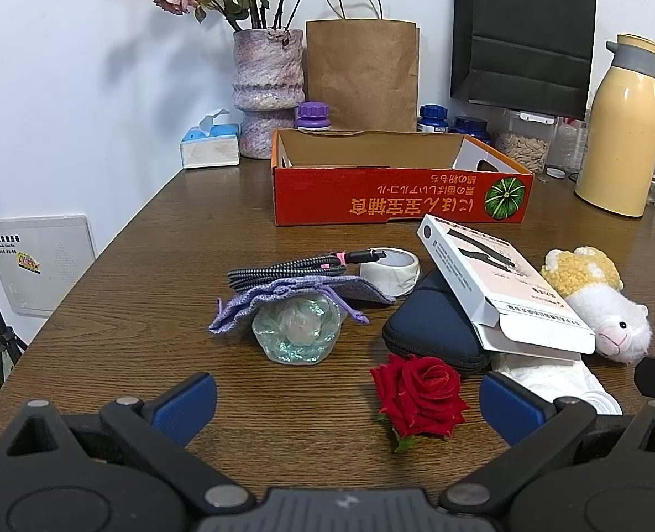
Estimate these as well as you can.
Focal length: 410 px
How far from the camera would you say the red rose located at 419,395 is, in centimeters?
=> About 21.5 centimeters.
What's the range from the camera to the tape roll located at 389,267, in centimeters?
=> Somewhere near 33.5 centimeters.
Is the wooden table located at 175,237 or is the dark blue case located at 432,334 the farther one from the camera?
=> That would be the wooden table.
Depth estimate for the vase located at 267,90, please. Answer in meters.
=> I'd estimate 0.655 meters.
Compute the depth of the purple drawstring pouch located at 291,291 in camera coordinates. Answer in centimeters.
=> 24.3 centimeters.
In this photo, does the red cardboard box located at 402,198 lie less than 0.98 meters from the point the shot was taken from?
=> Yes.
